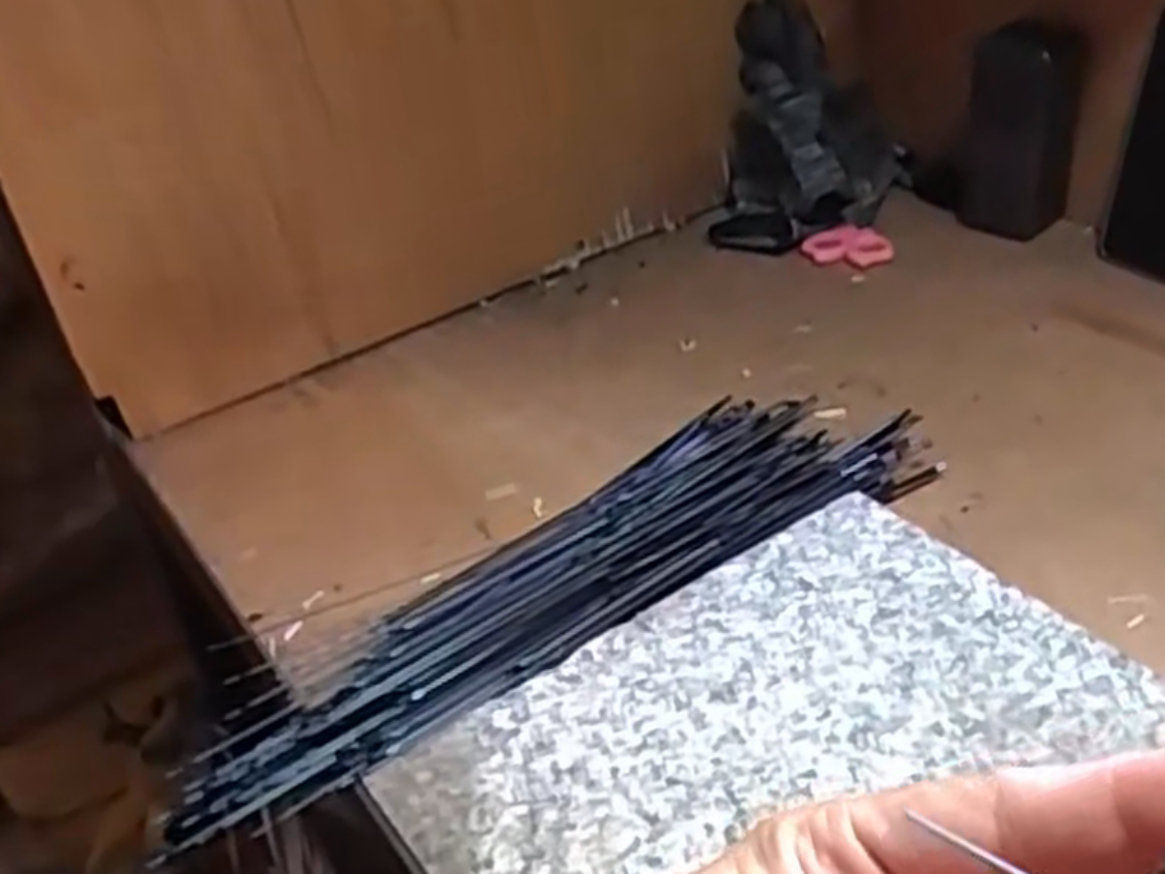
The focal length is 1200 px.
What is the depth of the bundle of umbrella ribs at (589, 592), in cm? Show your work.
Edge pixels: (168, 815), (918, 418)
Physical span ≈ 37.6 cm
Span in the image = √((918 − 168)² + (815 − 418)²) = 849 px
Distance = focal length × physical span ÷ span in the image = 1200 × 37.6 ÷ 849 = 53.1 cm
